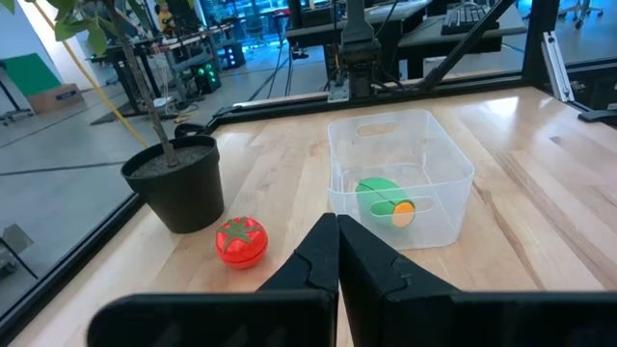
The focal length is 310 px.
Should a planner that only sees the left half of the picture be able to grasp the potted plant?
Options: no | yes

yes

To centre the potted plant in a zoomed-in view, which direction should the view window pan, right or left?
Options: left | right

left

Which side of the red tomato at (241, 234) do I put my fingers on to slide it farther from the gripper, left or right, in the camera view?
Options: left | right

right

